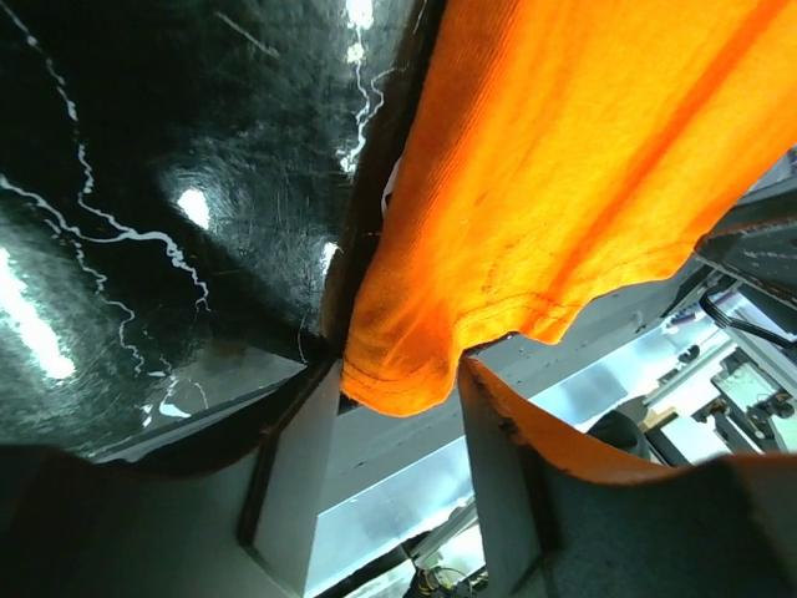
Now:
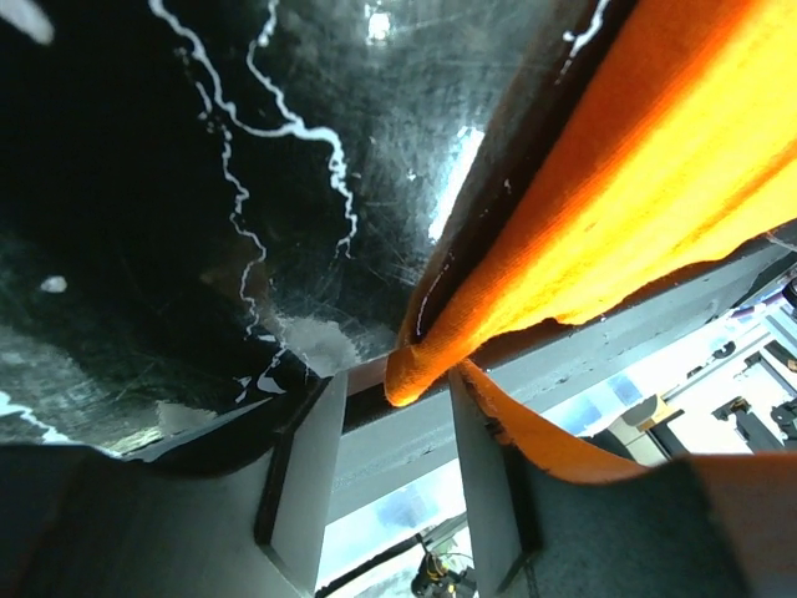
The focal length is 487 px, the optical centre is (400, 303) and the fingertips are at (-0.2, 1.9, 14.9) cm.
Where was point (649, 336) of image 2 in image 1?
[575, 349]
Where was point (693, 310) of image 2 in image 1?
[615, 322]
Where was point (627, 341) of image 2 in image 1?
[550, 355]
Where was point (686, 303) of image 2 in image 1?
[604, 317]
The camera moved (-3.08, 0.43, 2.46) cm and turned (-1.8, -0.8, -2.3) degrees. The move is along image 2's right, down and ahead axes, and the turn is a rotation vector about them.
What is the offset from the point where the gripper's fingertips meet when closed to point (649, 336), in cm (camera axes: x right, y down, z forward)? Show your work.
Match in image 1: (575, 349)
Lens distortion: small
Without the rotation = (575, 349) rotated by (1.8, 0.8, 2.3) degrees = (581, 341)
Shift in x = 581 - 649 = -68 px
Pixels from centre = 581 - 400 = 181 px
Depth = (focal length * move right - pixels from centre * move ahead) / shift = (487 * (-3.08) - 181 * 2.46) / (-68) = (-1499.96 - 445.26) / (-68) = -1945.22 / (-68) = 28.6 cm
Right of the camera = (x - centre x) * depth / focal length = (649 - 400) * 28.6 / 487 = 14.6 cm
Down from the camera = (y - centre y) * depth / focal length = (336 - 303) * 28.6 / 487 = 1.9 cm
Offset = (right, down, depth) - fingertips = (14.6, 1.9, 28.6) - (-0.2, 1.9, 14.9) = (14.8, 0.0, 13.7) cm
Between the fingers? no
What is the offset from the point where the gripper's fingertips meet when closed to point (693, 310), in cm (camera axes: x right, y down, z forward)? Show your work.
Match in image 1: (615, 322)
Lens distortion: small
Without the rotation = (615, 322) rotated by (1.8, 0.8, 2.3) degrees = (622, 316)
Shift in x = 622 - 693 = -71 px
Pixels from centre = 622 - 400 = 222 px
Depth = (focal length * move right - pixels from centre * move ahead) / shift = (487 * (-3.08) - 222 * 2.46) / (-71) = (-1499.96 - 546.12) / (-71) = -2046.08 / (-71) = 28.8 cm
Right of the camera ≈ 17.5 cm
Down from the camera ≈ 0.4 cm
Offset = (right, down, depth) - fingertips = (17.5, 0.4, 28.8) - (-0.2, 1.9, 14.9) = (17.7, -1.5, 13.9) cm
Between the fingers? no
